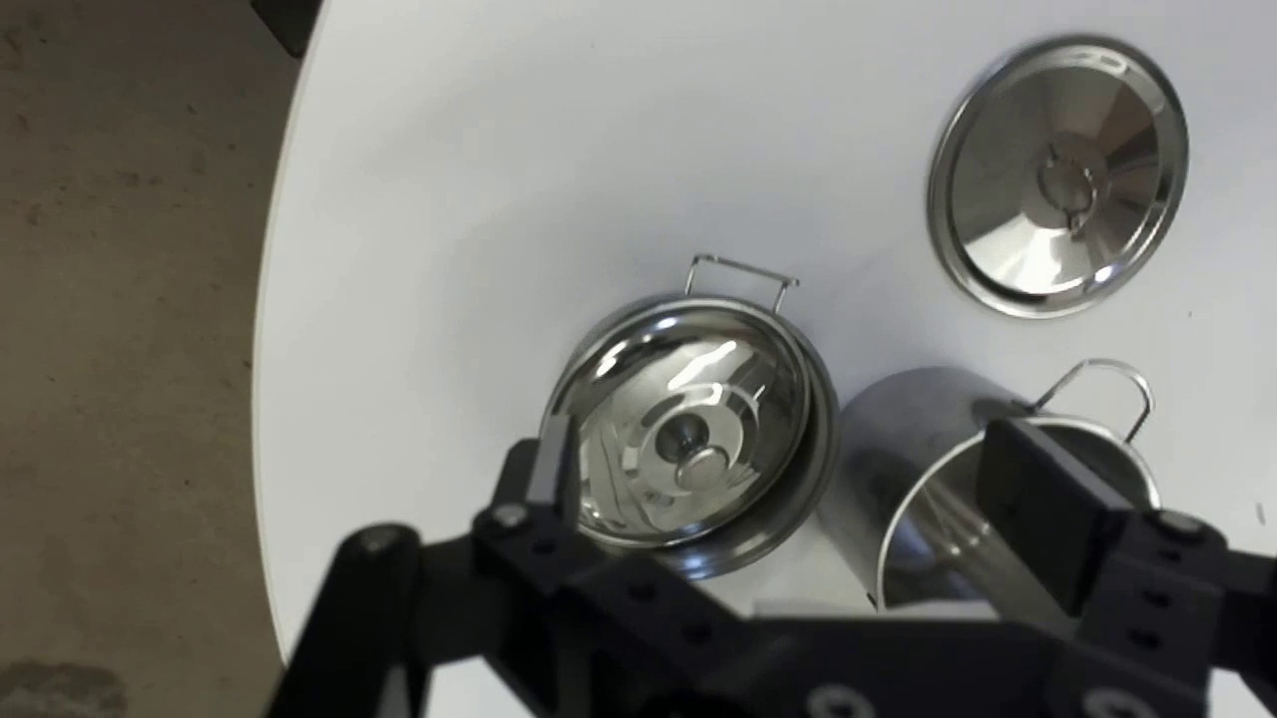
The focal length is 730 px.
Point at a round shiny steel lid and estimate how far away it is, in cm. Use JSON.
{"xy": [684, 392], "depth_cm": 26.0}
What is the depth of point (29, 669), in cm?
110.8
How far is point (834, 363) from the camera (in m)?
0.289
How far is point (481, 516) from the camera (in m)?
0.118
